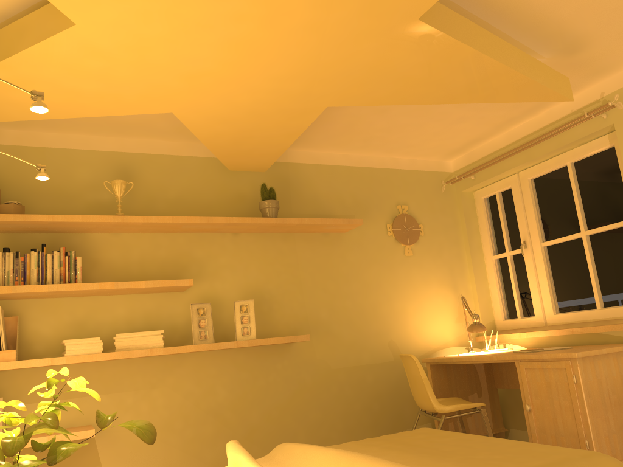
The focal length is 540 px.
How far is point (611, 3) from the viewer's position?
2.67m

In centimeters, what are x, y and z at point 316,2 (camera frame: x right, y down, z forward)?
(2, -87, 203)

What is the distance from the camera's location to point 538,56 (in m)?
3.13

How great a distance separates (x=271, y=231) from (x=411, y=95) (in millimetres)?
1501

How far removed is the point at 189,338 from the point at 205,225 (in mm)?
751

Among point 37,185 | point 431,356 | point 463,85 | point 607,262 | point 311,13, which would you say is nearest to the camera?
point 311,13

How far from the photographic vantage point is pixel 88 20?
2.00 m

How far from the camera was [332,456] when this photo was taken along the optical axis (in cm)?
204

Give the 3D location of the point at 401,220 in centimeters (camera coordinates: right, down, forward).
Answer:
(75, -11, 447)

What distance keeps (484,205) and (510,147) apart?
626 mm

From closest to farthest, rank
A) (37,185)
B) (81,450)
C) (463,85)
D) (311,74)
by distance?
(311,74), (463,85), (81,450), (37,185)

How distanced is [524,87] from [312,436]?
103 inches

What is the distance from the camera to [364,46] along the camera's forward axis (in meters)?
2.37

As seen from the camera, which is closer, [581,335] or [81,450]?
[81,450]

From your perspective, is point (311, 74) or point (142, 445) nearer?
point (311, 74)

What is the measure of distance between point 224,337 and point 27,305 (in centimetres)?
121

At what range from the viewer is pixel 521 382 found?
10.8 ft

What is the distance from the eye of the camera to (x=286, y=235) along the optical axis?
4016 millimetres

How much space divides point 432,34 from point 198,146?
206 cm

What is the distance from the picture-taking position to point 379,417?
3994 mm

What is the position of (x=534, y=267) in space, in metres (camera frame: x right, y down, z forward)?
(1.74, 0.26, 4.21)

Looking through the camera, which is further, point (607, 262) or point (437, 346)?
point (437, 346)

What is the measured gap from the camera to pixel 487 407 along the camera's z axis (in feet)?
13.9
